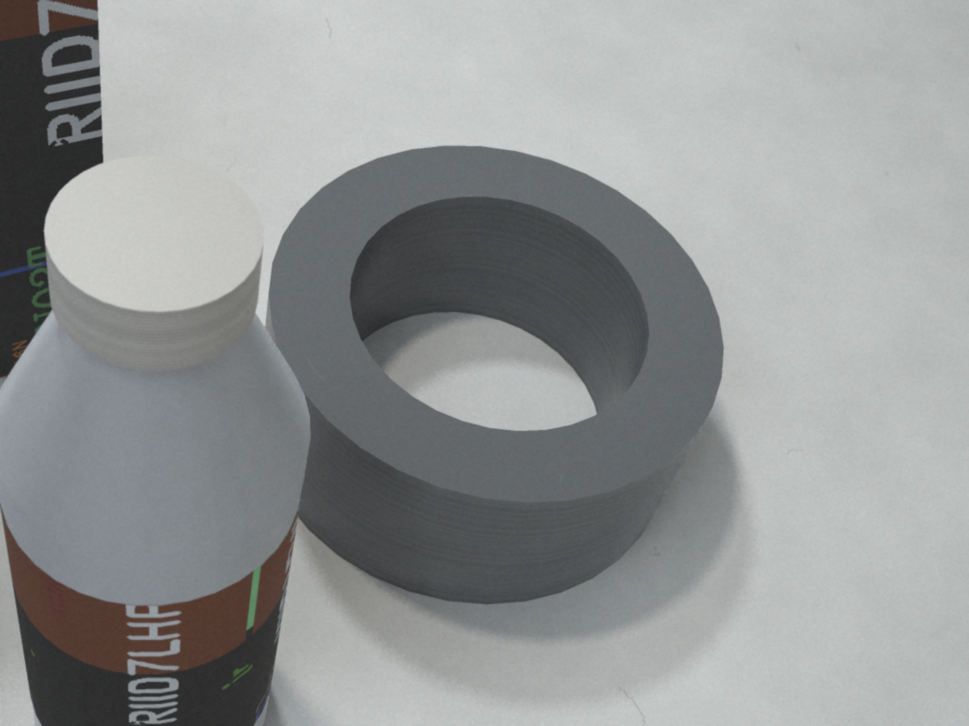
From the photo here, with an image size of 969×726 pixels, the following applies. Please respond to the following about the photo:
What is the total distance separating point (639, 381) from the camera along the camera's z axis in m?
0.332

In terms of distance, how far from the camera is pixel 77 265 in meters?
0.184

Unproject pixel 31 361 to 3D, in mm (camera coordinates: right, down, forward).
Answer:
(-70, 0, 209)

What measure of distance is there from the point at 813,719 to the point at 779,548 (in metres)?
0.049

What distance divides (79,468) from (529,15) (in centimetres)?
33.1

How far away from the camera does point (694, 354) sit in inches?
13.41

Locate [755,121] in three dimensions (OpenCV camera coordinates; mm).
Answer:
(96, -86, 480)

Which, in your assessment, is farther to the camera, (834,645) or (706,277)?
(706,277)

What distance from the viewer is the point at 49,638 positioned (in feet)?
0.796

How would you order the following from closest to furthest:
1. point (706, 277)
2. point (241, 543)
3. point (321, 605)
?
point (241, 543)
point (321, 605)
point (706, 277)

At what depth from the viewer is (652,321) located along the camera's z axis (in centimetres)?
34.5

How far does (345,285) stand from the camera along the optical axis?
0.333 meters

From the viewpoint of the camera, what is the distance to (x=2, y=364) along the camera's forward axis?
349mm

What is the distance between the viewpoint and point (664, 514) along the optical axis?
36.8cm

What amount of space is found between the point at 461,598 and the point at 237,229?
166 mm

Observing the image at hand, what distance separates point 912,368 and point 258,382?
268mm

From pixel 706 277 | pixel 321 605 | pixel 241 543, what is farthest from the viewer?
pixel 706 277

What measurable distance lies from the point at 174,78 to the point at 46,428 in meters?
0.255

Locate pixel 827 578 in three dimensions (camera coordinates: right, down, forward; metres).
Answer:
(0.092, 0.058, 0.365)

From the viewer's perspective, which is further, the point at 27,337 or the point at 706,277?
the point at 706,277

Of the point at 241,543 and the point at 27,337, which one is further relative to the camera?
the point at 27,337

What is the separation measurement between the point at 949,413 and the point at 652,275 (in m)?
0.118

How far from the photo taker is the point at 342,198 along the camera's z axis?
13.81 inches
